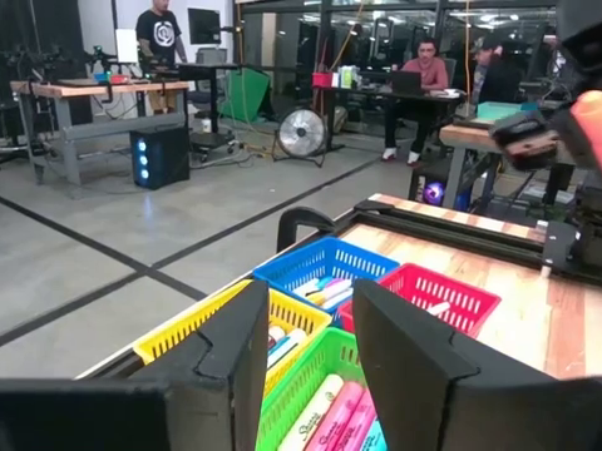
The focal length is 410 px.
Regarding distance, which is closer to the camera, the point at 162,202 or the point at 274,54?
the point at 162,202

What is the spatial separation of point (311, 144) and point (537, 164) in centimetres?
446.7

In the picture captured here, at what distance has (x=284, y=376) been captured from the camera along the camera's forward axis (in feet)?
1.048

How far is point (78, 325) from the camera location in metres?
1.774

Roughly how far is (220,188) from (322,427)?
138.69 inches

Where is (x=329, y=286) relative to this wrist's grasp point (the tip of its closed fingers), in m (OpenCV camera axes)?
(0.031, 0.056, 0.404)

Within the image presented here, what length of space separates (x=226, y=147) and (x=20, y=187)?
233.1 cm

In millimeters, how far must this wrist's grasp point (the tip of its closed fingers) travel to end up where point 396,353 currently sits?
34

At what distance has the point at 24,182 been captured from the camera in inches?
142.76

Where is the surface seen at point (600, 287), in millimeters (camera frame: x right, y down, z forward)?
(423, 88, 595)

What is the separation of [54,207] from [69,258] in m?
1.013

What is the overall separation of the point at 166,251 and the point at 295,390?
233.9 centimetres

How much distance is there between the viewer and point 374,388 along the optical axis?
0.092 metres

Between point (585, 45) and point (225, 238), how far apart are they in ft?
8.453

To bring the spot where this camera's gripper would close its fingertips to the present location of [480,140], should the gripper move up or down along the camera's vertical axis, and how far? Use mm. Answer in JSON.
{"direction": "up", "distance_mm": 390}

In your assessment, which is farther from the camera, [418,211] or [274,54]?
[274,54]

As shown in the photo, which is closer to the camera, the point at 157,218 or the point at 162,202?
the point at 157,218

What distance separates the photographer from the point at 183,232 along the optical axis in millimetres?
2797

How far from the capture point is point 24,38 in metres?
3.580

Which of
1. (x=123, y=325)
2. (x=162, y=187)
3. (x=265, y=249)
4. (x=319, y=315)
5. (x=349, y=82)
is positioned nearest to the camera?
(x=319, y=315)

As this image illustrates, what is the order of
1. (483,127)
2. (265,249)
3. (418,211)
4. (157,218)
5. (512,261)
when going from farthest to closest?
(157,218)
(265,249)
(483,127)
(418,211)
(512,261)

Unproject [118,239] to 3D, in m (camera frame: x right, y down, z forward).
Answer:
(-1.213, 0.096, 2.624)

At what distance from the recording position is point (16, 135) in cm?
394.4

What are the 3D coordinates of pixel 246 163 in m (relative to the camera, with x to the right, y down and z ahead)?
(-0.627, -0.704, 4.602)

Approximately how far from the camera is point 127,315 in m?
1.866

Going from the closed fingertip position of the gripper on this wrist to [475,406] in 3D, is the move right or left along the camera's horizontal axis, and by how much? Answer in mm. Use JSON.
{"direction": "right", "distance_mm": 20}

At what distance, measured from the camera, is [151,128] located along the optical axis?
11.962 ft
